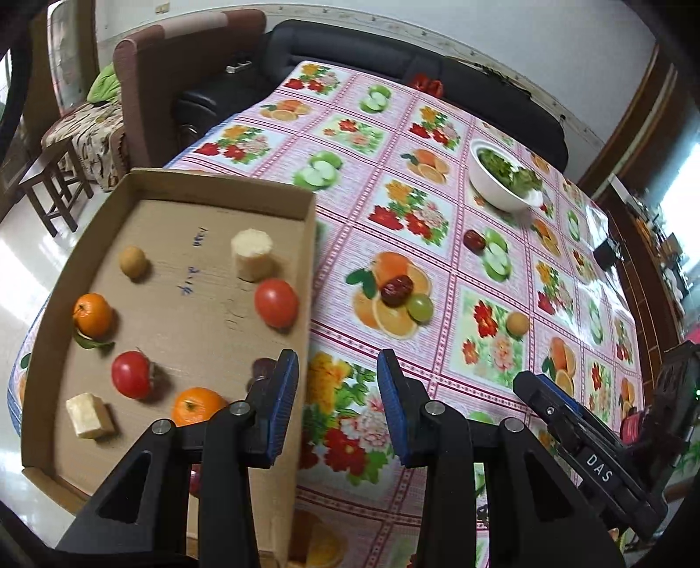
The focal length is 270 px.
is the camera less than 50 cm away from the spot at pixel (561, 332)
Yes.
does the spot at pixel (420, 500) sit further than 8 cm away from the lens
Yes.
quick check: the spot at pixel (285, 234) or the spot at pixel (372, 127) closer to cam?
The spot at pixel (285, 234).
